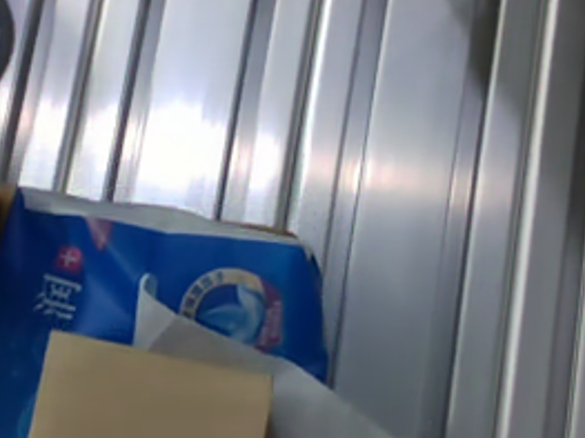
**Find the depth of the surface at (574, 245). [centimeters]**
36.0 centimeters from the camera.

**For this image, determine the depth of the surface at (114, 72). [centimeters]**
35.9 centimeters from the camera.

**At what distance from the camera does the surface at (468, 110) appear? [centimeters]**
Roughly 36.6 centimeters.

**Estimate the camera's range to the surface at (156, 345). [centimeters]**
Roughly 29.2 centimeters.

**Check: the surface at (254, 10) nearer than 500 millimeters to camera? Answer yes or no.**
Yes.

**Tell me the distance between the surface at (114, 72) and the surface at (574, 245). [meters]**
About 0.173 meters, straight-line.

